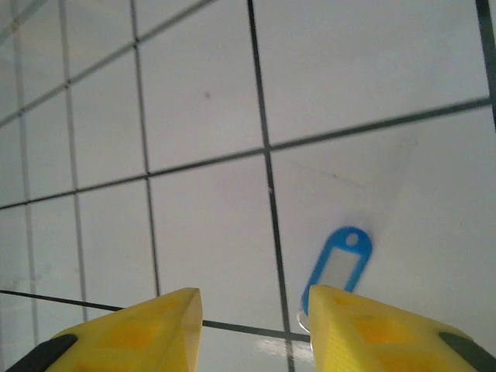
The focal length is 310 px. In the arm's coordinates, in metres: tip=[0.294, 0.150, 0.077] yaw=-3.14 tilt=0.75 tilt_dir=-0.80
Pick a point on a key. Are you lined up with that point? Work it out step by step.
Key: pixel (338, 266)
Spot straight below the gripper: (329, 263)
Error right in the picture ≈ 0.005 m
Error up in the picture ≈ -0.001 m
Picture right, in the arm's axes = (cos(yaw), sin(yaw)) = (cos(-3.14), sin(-3.14)) = (-1.000, -0.002)
Picture up, in the arm's axes = (-sin(yaw), cos(yaw)) = (0.002, -1.000)
Move = error right * picture right + error up * picture up = 0.005 * (-1.000, -0.002) + (-0.001) * (0.002, -1.000) = (-0.005, 0.001) m
Target = tip + move = (0.294, 0.150) + (-0.005, 0.001) = (0.289, 0.151) m
Distance to move = sqrt((-0.005)^2 + 0.001^2) = 0.005 m
Lined up (within 0.02 m)? 0.005 < 0.02, so yes
